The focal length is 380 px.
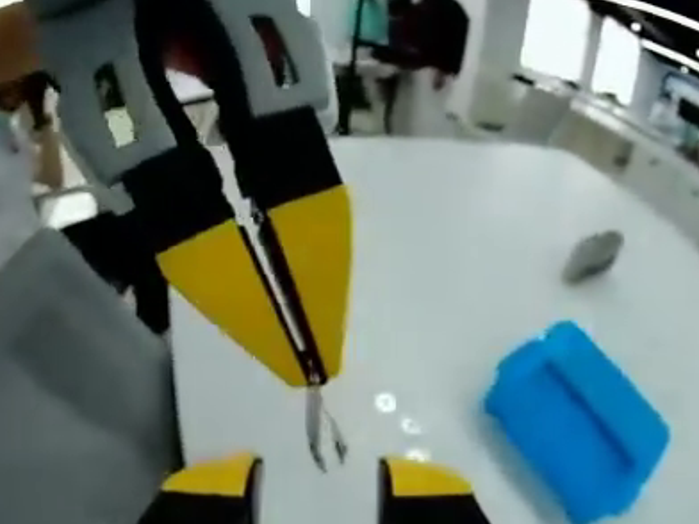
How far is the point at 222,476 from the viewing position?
8.4 cm

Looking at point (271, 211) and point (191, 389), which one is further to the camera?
point (191, 389)

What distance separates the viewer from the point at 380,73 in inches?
82.94

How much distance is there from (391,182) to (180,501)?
2.024 ft

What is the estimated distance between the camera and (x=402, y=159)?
2.439ft

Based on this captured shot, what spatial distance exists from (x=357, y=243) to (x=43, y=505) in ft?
1.41

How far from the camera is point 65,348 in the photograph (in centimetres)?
20.2

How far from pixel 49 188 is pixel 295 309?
1125 millimetres

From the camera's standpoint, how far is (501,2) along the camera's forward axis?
124.22 inches

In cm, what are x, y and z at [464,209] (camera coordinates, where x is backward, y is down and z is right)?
(-60.1, -8.7, 19.1)

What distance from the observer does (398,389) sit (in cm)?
31.1

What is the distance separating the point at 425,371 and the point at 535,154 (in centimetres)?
87.9

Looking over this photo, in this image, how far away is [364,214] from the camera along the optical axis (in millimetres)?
541

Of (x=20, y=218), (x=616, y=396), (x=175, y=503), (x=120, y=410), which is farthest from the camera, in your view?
(x=20, y=218)

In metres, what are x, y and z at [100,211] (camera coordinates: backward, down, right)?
(-0.824, -0.139, -0.643)

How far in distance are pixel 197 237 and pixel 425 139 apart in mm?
876

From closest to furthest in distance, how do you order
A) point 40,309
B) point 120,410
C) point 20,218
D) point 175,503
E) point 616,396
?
point 175,503 → point 40,309 → point 120,410 → point 616,396 → point 20,218

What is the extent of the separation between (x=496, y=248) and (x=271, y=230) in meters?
0.49

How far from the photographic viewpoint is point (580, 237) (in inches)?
23.28

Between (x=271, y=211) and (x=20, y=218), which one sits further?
(x=20, y=218)

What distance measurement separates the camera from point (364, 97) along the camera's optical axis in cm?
229.7

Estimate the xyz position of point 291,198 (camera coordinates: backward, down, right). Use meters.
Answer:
(-0.083, -0.014, -0.013)

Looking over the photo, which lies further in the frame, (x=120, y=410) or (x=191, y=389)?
(x=191, y=389)
